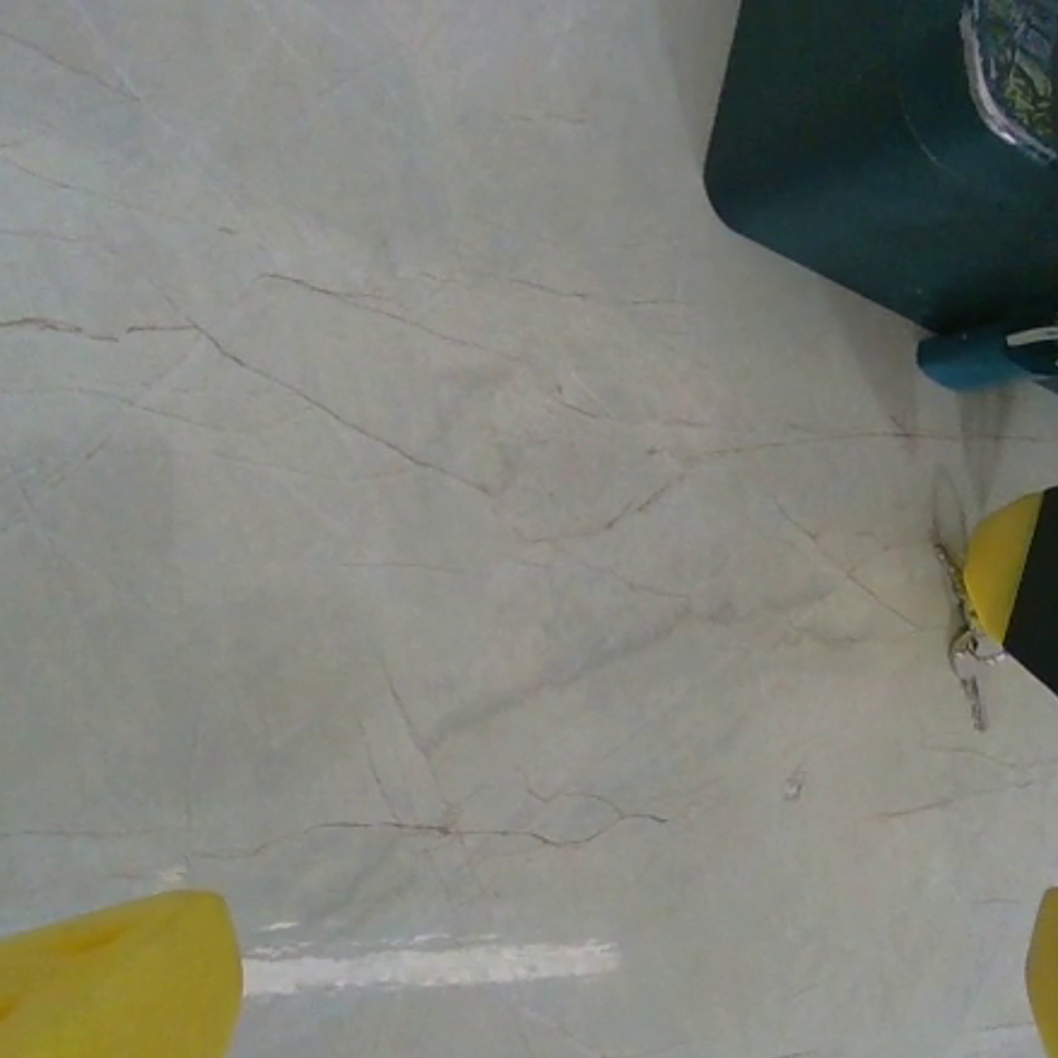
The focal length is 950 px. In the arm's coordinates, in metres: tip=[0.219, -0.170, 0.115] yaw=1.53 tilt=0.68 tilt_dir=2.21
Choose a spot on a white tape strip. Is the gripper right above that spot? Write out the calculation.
White tape strip: at (435, 967)
Going straight down, the gripper lands at: (348, 749)
Error right in the picture ≈ 0.017 m
Error up in the picture ≈ -0.046 m
Picture right, in the arm's axes = (cos(yaw), sin(yaw)) = (cos(1.53), sin(1.53)) = (0.041, 0.999)
Picture up, in the arm's axes = (-sin(yaw), cos(yaw)) = (-0.999, 0.041)
Move = error right · picture right + error up · picture up = 0.017 · (0.041, 0.999) + (-0.046) · (-0.999, 0.041) = (0.047, 0.015) m
Target = tip + move = (0.219, -0.170) + (0.047, 0.015) = (0.266, -0.155) m
Length of the move = √(0.047² + 0.015²) = 0.049 m
Lined up (within 0.02 m)? 0.049 ≥ 0.02, so no
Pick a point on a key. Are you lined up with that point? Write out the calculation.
Key: at (970, 671)
Going straight down, the gripper lands at: (348, 749)
Error right in the picture ≈ 0.170 m
Error up in the picture ≈ 0.002 m
Picture right, in the arm's axes = (cos(yaw), sin(yaw)) = (cos(1.53), sin(1.53)) = (0.041, 0.999)
Picture up, in the arm's axes = (-sin(yaw), cos(yaw)) = (-0.999, 0.041)
Move = error right · picture right + error up · picture up = 0.170 · (0.041, 0.999) + 0.002 · (-0.999, 0.041) = (0.005, 0.170) m
Target = tip + move = (0.219, -0.170) + (0.005, 0.170) = (0.224, 0.000) m
Length of the move = √(0.005² + 0.170²) = 0.170 m
Lined up (within 0.02 m)? 0.170 ≥ 0.02, so no
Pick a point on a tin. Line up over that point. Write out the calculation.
Tin: at (880, 169)
Going straight down, the gripper lands at: (348, 749)
Error right in the picture ≈ 0.082 m
Error up in the picture ≈ 0.105 m
Picture right, in the arm's axes = (cos(yaw), sin(yaw)) = (cos(1.53), sin(1.53)) = (0.041, 0.999)
Picture up, in the arm's axes = (-sin(yaw), cos(yaw)) = (-0.999, 0.041)
Move = error right · picture right + error up · picture up = 0.082 · (0.041, 0.999) + 0.105 · (-0.999, 0.041) = (-0.102, 0.086) m
Target = tip + move = (0.219, -0.170) + (-0.102, 0.086) = (0.117, -0.084) m
Length of the move = √((-0.102)² + 0.086²) = 0.133 m
Lined up already (within 0.02 m)? 0.133 ≥ 0.02, so no
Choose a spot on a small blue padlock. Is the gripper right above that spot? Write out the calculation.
Small blue padlock: at (1001, 355)
Going straight down, the gripper lands at: (348, 749)
Error right in the picture ≈ 0.147 m
Error up in the picture ≈ 0.082 m
Picture right, in the arm's axes = (cos(yaw), sin(yaw)) = (cos(1.53), sin(1.53)) = (0.041, 0.999)
Picture up, in the arm's axes = (-sin(yaw), cos(yaw)) = (-0.999, 0.041)
Move = error right · picture right + error up · picture up = 0.147 · (0.041, 0.999) + 0.082 · (-0.999, 0.041) = (-0.076, 0.150) m
Target = tip + move = (0.219, -0.170) + (-0.076, 0.150) = (0.143, -0.020) m
Length of the move = √((-0.076)² + 0.150²) = 0.168 m
Lined up (within 0.02 m)? 0.168 ≥ 0.02, so no
